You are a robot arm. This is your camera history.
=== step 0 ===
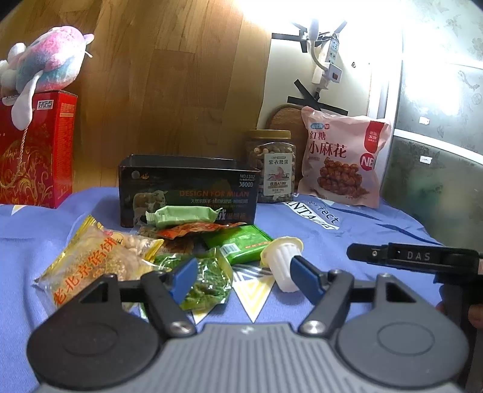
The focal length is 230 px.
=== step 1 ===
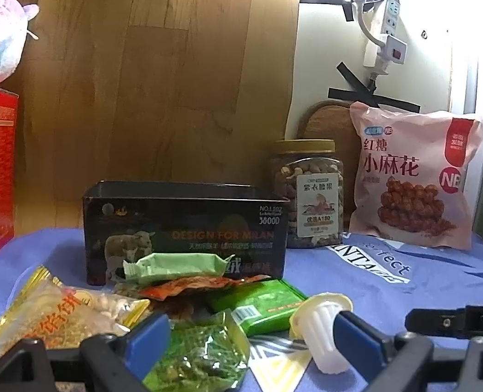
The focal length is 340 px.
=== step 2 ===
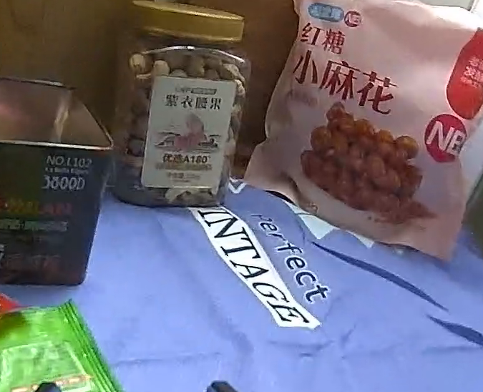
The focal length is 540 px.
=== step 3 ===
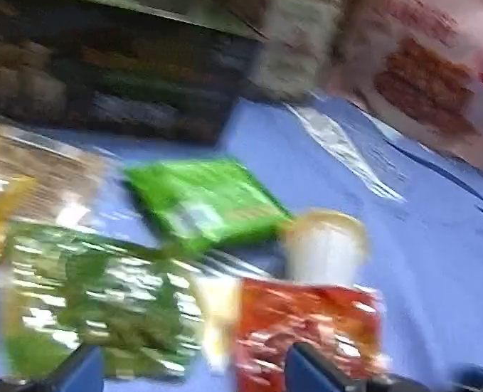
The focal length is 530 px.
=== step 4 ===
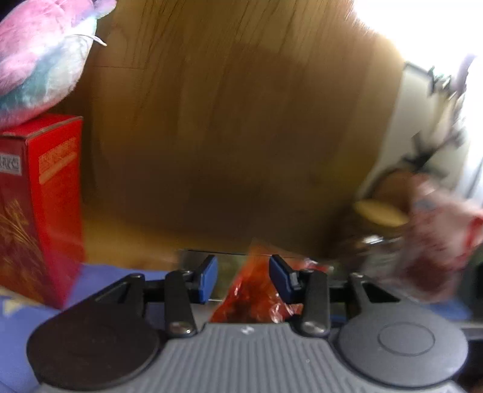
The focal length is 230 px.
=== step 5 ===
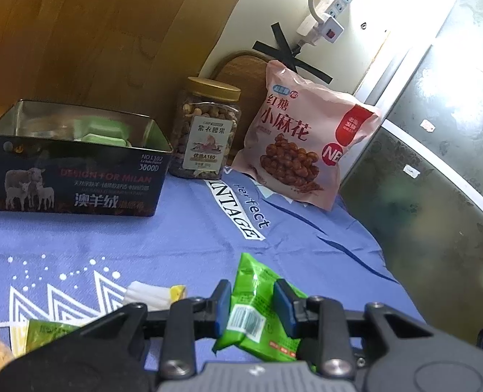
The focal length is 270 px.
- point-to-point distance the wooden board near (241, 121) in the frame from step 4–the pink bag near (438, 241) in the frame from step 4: 16.0 in
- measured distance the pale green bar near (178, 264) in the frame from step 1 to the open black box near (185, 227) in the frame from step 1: 2.0 in
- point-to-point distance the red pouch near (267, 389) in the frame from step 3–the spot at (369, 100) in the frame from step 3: 17.3 in
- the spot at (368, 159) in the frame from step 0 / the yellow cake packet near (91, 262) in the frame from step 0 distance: 21.7 in
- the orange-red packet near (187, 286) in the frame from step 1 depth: 9.7 in
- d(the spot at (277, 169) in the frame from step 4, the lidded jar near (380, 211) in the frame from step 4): 7.0 in
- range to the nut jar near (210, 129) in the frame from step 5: 16.1 in
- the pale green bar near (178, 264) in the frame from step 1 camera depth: 10.8 in
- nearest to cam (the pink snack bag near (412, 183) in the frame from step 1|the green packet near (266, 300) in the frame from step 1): the green packet
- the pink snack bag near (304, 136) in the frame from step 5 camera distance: 18.7 in
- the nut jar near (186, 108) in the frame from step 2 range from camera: 15.5 in
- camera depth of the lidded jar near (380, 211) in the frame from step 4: 12.0 in
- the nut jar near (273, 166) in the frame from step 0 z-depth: 18.1 in
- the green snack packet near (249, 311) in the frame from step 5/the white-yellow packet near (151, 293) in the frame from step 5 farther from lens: the white-yellow packet
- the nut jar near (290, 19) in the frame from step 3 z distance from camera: 18.1 in
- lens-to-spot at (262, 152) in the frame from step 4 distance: 10.6 in
